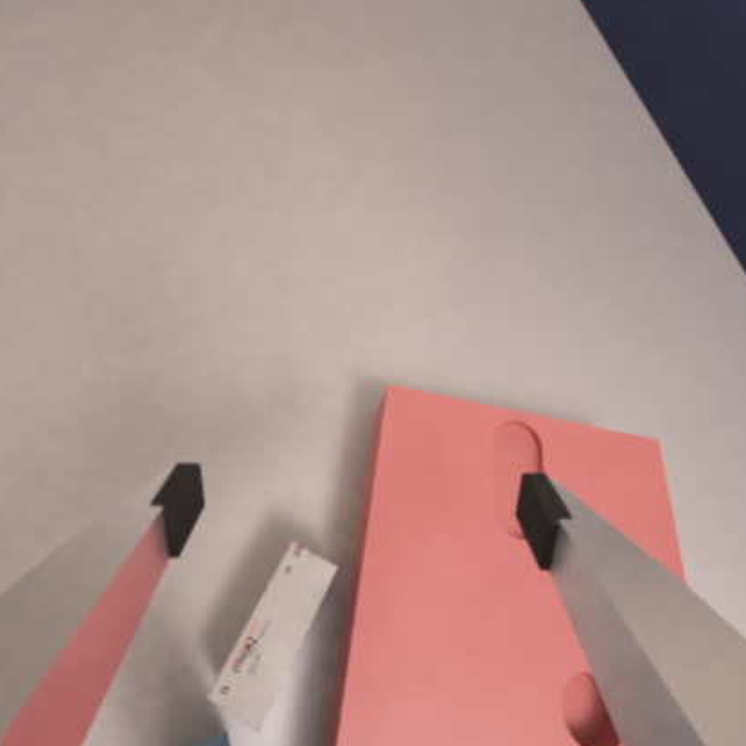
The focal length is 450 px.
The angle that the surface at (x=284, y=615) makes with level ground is 0°.
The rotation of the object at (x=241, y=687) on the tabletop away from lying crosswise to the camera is 64°.
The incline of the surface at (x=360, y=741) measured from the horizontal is 0°.
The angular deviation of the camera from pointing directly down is 29°.
